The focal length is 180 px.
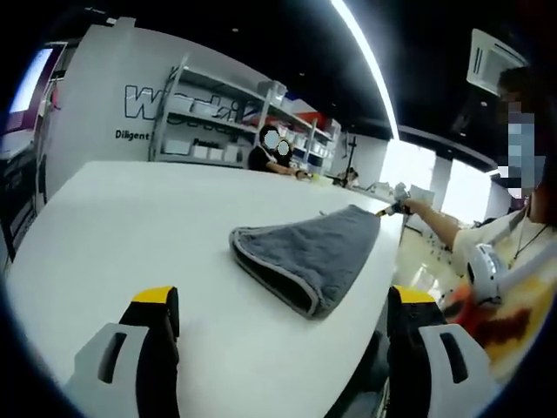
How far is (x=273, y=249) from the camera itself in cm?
23.3

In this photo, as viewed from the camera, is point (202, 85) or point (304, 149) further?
point (304, 149)

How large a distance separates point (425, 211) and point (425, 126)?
5.009 meters

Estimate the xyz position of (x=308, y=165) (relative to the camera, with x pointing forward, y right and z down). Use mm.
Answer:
(4606, 688, -1098)

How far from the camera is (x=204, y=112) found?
2194mm

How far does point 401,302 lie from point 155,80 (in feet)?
9.917

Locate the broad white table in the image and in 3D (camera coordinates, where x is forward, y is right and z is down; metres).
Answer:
(130, 226), at (0.211, -0.230, 0.027)

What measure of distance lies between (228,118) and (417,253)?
4424 mm

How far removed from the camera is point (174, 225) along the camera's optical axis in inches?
10.44

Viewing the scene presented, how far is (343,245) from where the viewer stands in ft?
1.041

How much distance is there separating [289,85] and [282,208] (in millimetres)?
4093

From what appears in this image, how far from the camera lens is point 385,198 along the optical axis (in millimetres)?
3046

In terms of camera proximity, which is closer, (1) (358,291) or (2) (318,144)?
(1) (358,291)

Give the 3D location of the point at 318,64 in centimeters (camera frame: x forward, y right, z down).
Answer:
(256.2, 68.4, -264.9)

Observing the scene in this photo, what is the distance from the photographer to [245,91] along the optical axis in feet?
7.482

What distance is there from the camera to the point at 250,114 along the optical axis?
10.230 feet

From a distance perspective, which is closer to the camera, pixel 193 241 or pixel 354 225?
pixel 193 241

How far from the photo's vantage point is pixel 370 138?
5.655 meters

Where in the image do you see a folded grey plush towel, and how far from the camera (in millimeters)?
(309, 257), 242 millimeters
